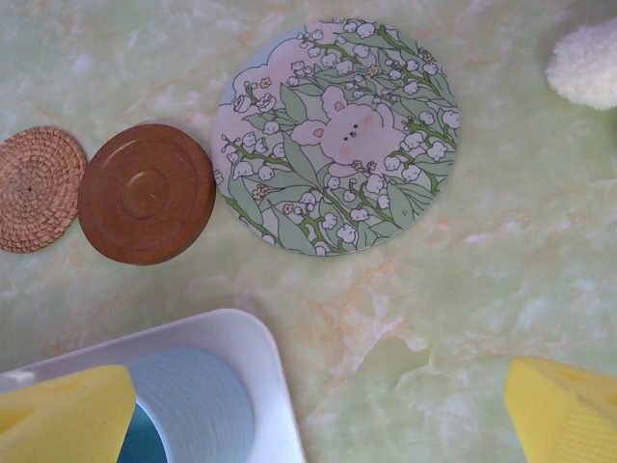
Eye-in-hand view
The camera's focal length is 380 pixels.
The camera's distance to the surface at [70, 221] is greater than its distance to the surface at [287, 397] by 62 mm.
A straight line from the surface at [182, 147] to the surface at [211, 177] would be 33 mm long.
